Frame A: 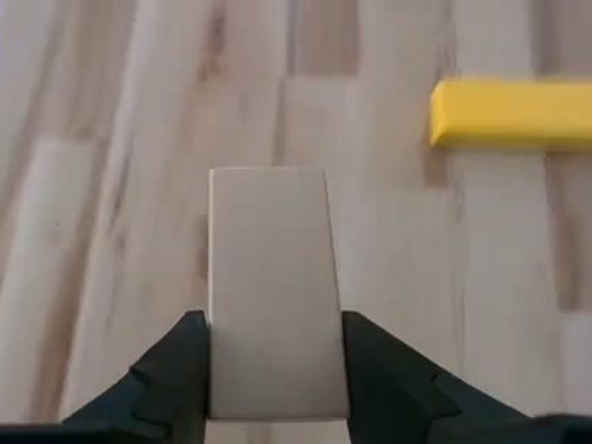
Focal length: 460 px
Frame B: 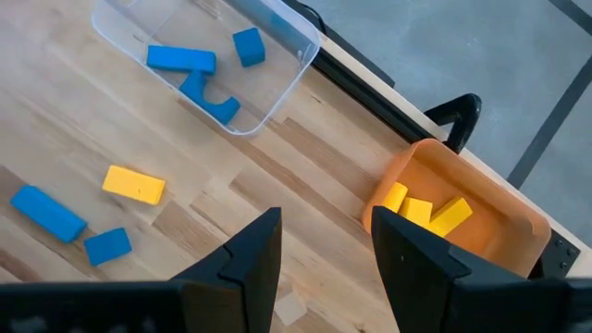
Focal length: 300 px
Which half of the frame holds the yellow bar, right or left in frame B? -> left
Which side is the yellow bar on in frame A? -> right
